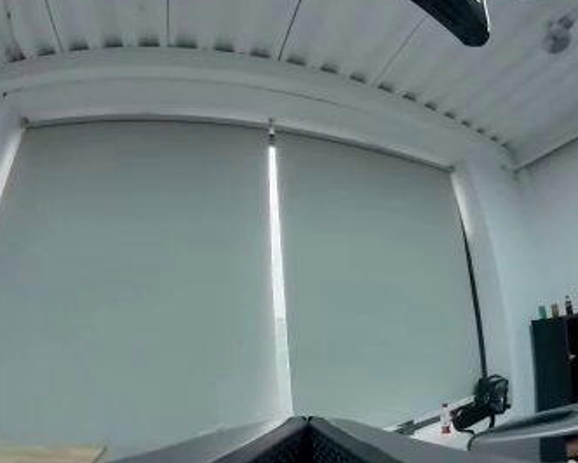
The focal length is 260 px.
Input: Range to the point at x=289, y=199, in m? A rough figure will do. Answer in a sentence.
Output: The camera sees the point at x=289, y=199 at a depth of 1.69 m.
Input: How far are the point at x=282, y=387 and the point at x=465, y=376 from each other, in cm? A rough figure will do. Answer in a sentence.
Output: Taking depth into account, the point at x=282, y=387 and the point at x=465, y=376 are 150 cm apart.
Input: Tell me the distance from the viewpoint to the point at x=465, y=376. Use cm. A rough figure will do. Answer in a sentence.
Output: The point at x=465, y=376 is at a depth of 159 cm.
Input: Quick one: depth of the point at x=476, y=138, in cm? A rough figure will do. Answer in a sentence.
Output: The estimated depth of the point at x=476, y=138 from the camera is 225 cm.
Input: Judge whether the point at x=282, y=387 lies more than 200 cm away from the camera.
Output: no
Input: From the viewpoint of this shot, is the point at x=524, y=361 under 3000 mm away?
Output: yes
